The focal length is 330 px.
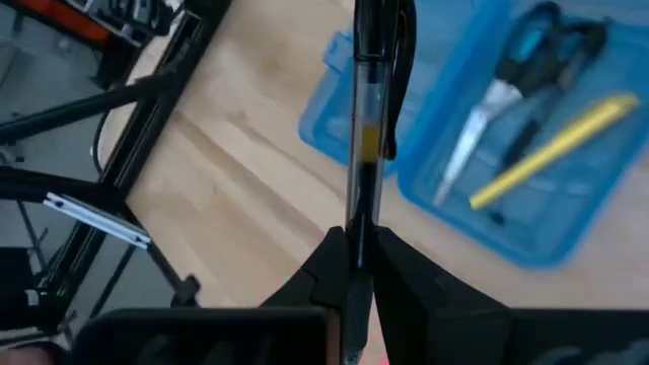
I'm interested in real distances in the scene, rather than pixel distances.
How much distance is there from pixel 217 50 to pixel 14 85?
294.7 centimetres

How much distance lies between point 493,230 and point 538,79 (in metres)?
0.127

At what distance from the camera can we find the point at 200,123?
482mm

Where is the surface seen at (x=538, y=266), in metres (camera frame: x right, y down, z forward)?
(0.163, 0.063, 0.250)

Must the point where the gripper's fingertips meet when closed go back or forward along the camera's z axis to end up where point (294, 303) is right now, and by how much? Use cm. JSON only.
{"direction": "back", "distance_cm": 4.9}

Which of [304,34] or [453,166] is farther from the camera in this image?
[304,34]

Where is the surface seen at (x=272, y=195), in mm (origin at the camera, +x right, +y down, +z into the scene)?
(-64, 14, 392)

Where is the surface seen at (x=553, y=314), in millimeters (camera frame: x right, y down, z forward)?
(24, 14, 34)

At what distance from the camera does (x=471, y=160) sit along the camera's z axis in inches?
11.20

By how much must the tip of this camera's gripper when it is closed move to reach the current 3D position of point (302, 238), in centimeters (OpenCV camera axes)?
(-3.6, 4.2, 25.0)

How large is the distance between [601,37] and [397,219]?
0.211 metres

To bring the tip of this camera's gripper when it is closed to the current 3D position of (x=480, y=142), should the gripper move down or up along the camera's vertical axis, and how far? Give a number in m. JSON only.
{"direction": "up", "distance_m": 0.054}

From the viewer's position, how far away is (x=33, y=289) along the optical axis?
0.552 m

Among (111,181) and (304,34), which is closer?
(304,34)

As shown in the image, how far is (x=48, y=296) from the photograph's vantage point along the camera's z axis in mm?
556

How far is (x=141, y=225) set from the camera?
1.673 feet

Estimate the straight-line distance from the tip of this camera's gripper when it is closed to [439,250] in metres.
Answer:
0.204

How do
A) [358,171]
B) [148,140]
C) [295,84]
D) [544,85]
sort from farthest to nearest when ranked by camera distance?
[148,140] → [295,84] → [544,85] → [358,171]

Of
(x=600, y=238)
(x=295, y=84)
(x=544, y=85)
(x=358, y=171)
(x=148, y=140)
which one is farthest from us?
(x=148, y=140)

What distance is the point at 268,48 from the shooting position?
17.31 inches

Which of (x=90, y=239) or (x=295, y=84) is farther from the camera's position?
(x=90, y=239)

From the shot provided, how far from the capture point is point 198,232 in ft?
1.454

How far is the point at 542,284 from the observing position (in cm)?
24.7

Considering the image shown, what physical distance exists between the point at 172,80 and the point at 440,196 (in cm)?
43.2

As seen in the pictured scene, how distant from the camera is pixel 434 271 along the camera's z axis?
7.2cm

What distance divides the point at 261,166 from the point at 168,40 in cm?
29.5

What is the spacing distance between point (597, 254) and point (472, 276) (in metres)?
0.087
